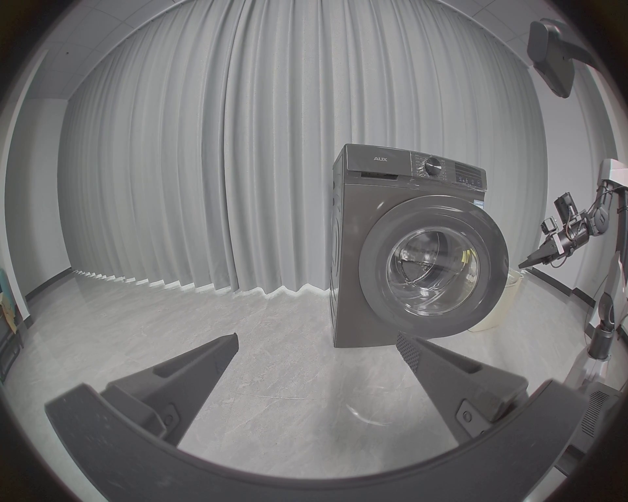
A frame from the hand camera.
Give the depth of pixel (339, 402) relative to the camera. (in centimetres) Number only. 48.6
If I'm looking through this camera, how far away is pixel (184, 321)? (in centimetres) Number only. 83.8
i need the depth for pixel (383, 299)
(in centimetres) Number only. 62.7
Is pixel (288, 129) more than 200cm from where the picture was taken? No.
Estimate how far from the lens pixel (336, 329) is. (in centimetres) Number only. 68.6
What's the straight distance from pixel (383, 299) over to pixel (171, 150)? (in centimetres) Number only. 153.0
